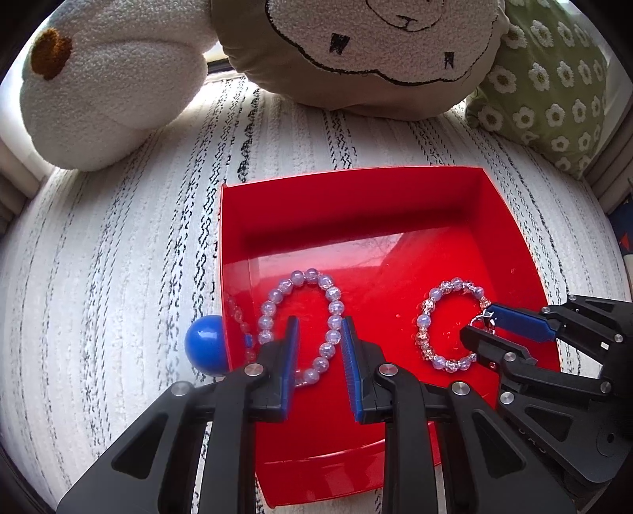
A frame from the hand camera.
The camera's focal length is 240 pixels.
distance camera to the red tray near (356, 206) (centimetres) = 17.0
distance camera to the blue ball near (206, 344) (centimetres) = 10.6
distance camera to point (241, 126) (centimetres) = 23.8
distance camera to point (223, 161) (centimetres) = 21.5
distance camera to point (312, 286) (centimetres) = 16.5
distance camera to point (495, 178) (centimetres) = 22.6
